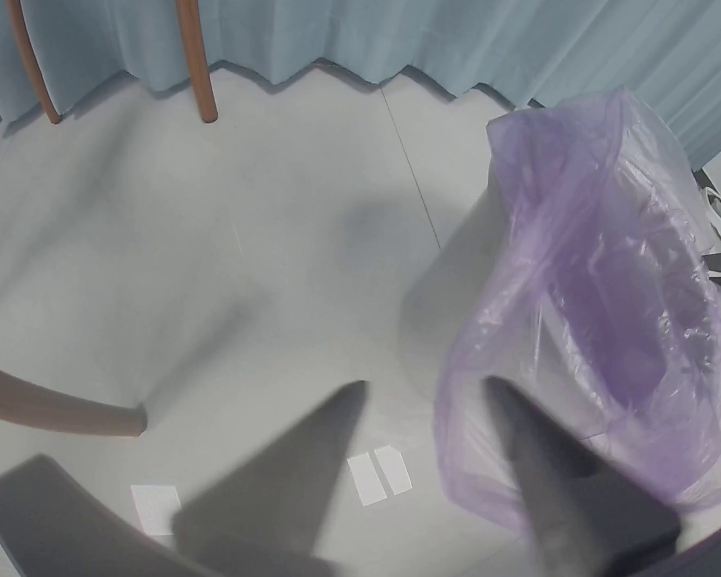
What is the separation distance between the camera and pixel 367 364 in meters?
0.310

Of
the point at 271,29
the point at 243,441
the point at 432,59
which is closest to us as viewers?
the point at 243,441

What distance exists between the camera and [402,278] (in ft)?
1.145

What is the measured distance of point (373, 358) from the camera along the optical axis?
0.312 metres

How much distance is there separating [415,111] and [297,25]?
0.269 m

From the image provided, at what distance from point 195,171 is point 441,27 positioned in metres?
0.497

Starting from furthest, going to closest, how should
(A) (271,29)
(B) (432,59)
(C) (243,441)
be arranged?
(B) (432,59) → (A) (271,29) → (C) (243,441)

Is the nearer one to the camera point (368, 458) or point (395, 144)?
point (368, 458)

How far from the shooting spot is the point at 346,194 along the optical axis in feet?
1.232

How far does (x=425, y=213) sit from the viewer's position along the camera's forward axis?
388mm

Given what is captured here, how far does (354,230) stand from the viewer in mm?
359

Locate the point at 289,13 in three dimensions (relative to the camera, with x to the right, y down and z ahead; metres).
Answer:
(-0.128, -0.386, 0.288)

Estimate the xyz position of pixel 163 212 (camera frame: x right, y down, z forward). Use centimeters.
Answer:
(-25.5, -8.6, 32.0)

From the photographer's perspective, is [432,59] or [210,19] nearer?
[210,19]

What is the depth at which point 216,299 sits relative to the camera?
0.995 ft

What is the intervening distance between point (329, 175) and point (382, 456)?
356 millimetres

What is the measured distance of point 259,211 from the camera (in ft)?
1.132

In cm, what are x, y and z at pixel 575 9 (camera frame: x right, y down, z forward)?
(40.1, -54.2, 26.8)

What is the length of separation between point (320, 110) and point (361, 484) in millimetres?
528

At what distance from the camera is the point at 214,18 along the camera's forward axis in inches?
12.24

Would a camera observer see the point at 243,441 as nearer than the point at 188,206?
Yes

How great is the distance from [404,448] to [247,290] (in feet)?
0.786

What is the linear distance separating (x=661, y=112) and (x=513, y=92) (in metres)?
0.713
